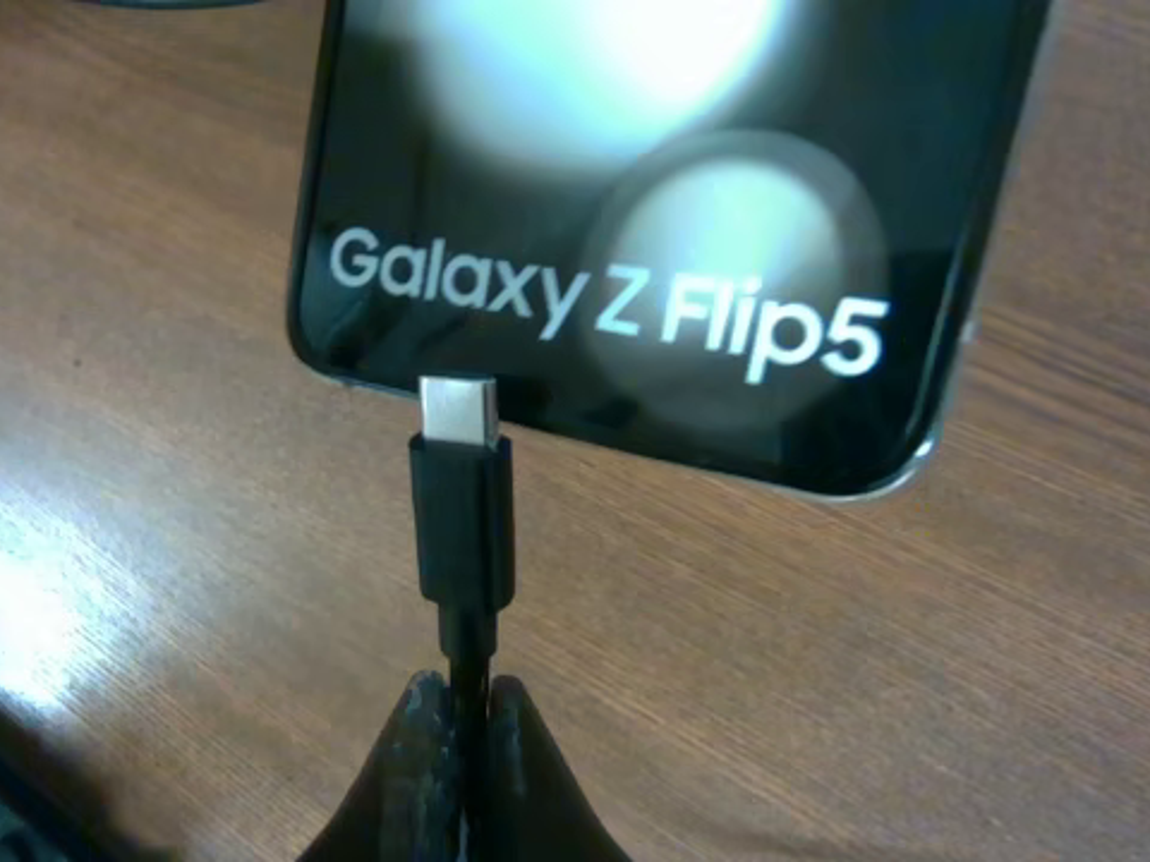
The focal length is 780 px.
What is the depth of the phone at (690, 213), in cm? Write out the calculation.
Physical size ≈ 7.1 cm
Endpoints: (308, 160), (982, 255)
Size in pixels = √((982 - 308)² + (255 - 160)²) = 681 px
Distance = focal length × physical size / size in pixels = 780 × 7.1 / 681 = 8.1 cm
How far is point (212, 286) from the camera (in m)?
0.39
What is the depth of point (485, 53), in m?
0.08
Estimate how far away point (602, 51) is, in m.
0.08
